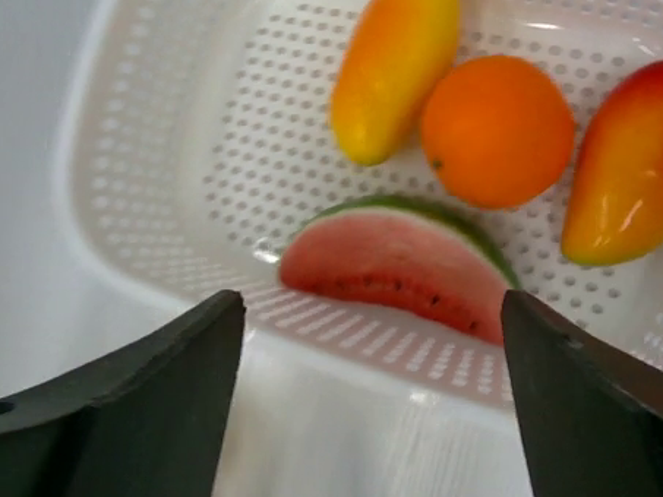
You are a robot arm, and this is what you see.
Which is closest to the camera between pixel 50,145 and pixel 485,73?
pixel 485,73
How far off is pixel 46,407 from whoever took this picture? Roughly is fine.
~0.08m
What distance is pixel 502,468 from the camera at? Roughly is fine.
~0.32m
How much further from the camera does pixel 189,247 appear to be than pixel 558,483? Roughly is fine.
~0.27m
Find the distance between pixel 404,379 and the camera. Roughly is fine.
~0.26m
If you measured straight from pixel 558,483 to pixel 189,247 with a ruler, what would you get? Roughly is fine.
~0.31m
Distance, pixel 50,145 to pixel 502,468? Roughly is fine.
~0.39m
